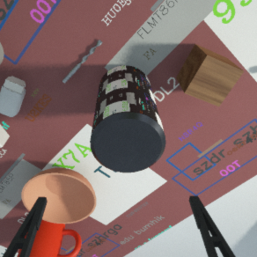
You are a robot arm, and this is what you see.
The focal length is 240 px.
The z-distance from the camera to the can @ column 126, row 122 is 195 millimeters.
Comparing the cube @ column 208, row 76 with the bowl @ column 61, row 195, the object at greater depth is the bowl.
Along the viewing axis, pixel column 200, row 247 lies beyond the plug @ column 11, row 96 by 1466 millimeters.
Measured in 3D, the distance from the cube @ column 208, row 76 to the bowl @ column 61, row 195 is 299 millimeters.
The range from the camera to pixel column 10, row 34 is 268 millimeters.
Of pixel column 20, row 174 and pixel column 45, row 104, the one sitting further away is pixel column 20, row 174.
The nearer to the camera, of pixel column 218, row 94 and pixel column 138, row 139, is pixel column 138, row 139.
Pixel column 245, row 72 sits 305 millimeters from the camera.
